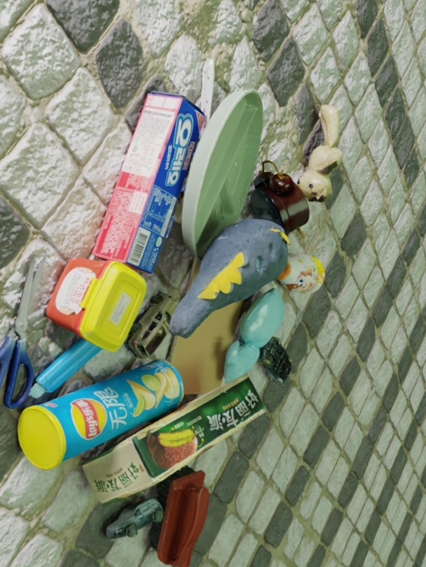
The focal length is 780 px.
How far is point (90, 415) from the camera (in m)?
0.888
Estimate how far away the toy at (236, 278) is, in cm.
102.2
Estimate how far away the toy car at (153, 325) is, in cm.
99.7
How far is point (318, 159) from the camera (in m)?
1.216
